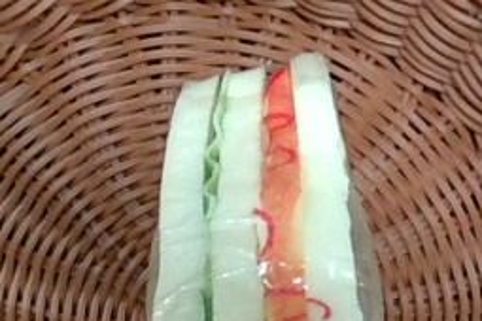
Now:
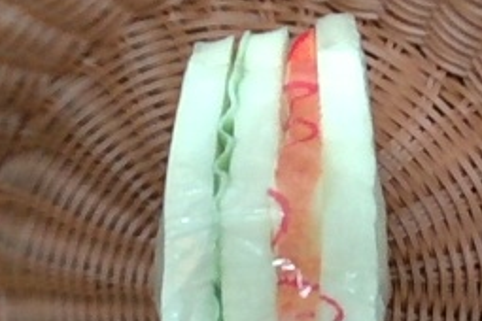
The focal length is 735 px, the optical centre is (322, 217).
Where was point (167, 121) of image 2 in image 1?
[114, 136]
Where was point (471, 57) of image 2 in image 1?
[451, 70]
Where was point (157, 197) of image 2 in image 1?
[105, 218]
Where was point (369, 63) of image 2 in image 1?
[339, 75]
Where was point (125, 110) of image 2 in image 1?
[68, 123]
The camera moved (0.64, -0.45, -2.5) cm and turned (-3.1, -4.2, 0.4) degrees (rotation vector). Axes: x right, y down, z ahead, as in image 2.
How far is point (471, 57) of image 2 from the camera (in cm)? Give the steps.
Same point in image 1: (451, 70)
Lens distortion: small
Corrected for the turn = (451, 70) rotated by (3.1, 4.2, -0.4) degrees = (508, 24)
Disparity in x = 508 - 471 = 37 px
Pixels from centre = 508 - 322 = 186 px
Depth = (focal length · move right - pixels from centre · move ahead) / disparity = (735 · 0.64 - 186 · (-2.5)) / 37 = (470.4 - (-465)) / 37 = 935.4 / 37 = 25.3 cm
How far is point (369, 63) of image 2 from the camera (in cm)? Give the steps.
Same point in image 1: (339, 75)
Lens distortion: small
Corrected for the turn = (339, 75) rotated by (3.1, 4.2, -0.4) degrees = (392, 32)
Disparity in y = 32 - 63 = -31 px
Pixels from centre = 32 - 217 = -185 px
Depth = (focal length · move down - pixels from centre · move ahead) / disparity = (735 · (-0.45) - (-185) · (-2.5)) / (-31) = (-330.75 - 462.5) / (-31) = -793.25 / (-31) = 25.6 cm
